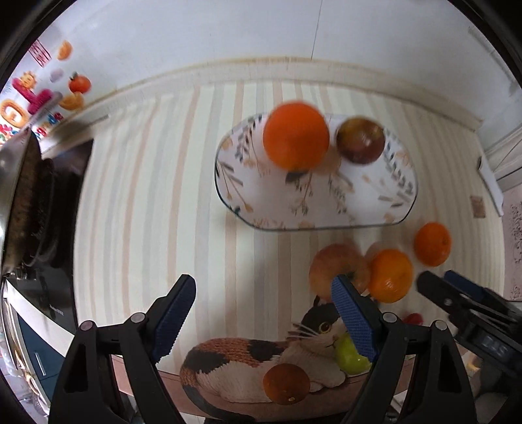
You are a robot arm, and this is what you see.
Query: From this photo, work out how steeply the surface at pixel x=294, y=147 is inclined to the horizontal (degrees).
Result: approximately 43°
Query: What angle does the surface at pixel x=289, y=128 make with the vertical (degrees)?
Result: approximately 62°
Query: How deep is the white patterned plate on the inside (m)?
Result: approximately 0.021 meters
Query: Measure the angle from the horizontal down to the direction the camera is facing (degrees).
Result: approximately 76°
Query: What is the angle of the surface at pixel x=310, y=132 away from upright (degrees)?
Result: approximately 70°
